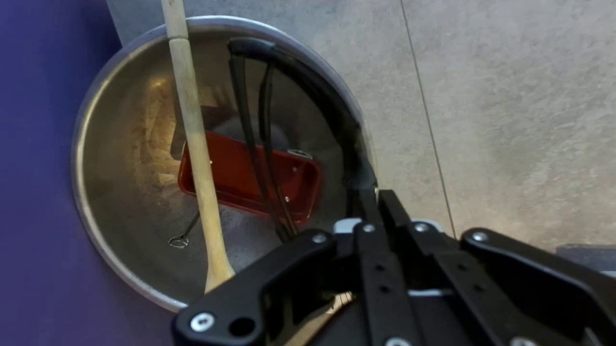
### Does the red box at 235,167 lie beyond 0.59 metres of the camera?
no

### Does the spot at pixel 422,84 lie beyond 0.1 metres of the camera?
yes

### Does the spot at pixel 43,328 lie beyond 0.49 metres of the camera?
no

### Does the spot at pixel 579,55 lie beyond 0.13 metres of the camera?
yes

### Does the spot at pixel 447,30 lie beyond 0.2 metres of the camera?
yes

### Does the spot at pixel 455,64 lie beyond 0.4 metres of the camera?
no

